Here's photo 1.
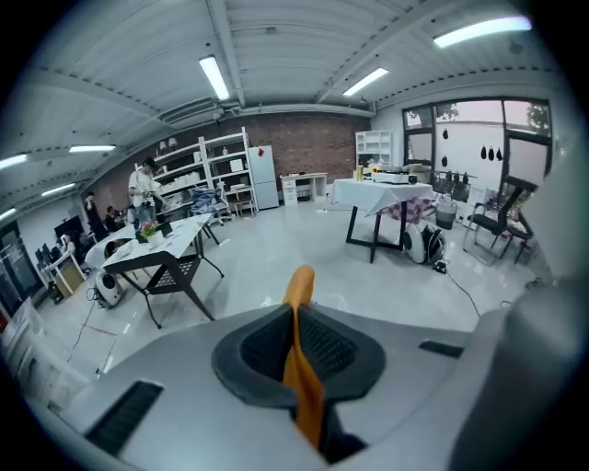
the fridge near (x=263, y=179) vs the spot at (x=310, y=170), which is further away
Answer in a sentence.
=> For the fridge near (x=263, y=179) versus the spot at (x=310, y=170), the deeper object is the spot at (x=310, y=170).
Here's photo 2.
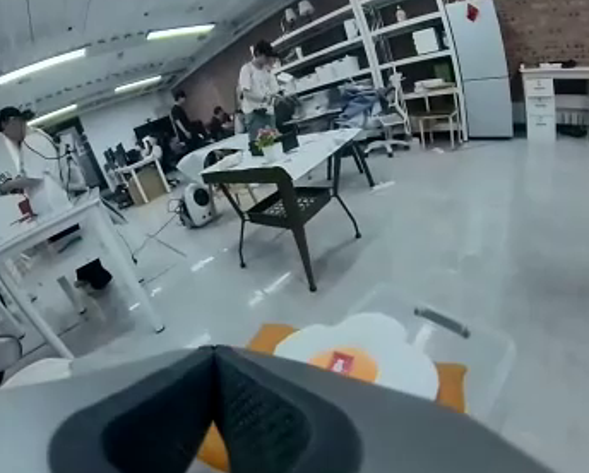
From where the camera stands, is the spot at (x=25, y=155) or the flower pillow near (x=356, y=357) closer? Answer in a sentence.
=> Looking at the spot at (x=25, y=155) and the flower pillow near (x=356, y=357), what sits nearer the lens is the flower pillow near (x=356, y=357).
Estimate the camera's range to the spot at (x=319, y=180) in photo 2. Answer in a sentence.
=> The z-distance from the camera to the spot at (x=319, y=180) in photo 2 is 2.90 meters.
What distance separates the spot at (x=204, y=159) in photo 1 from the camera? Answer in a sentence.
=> The depth of the spot at (x=204, y=159) in photo 1 is 2.66 meters.
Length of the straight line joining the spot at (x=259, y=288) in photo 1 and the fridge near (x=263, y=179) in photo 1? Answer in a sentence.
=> The straight-line distance between the spot at (x=259, y=288) in photo 1 and the fridge near (x=263, y=179) in photo 1 is 2.78 meters.
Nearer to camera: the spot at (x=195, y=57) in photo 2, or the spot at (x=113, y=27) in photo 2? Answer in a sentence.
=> Looking at the spot at (x=195, y=57) in photo 2 and the spot at (x=113, y=27) in photo 2, the camera sits closer to the spot at (x=113, y=27) in photo 2.
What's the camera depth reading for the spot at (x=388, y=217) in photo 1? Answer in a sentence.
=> The estimated depth of the spot at (x=388, y=217) in photo 1 from the camera is 2.33 meters.
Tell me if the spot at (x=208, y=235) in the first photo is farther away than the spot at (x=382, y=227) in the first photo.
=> Yep
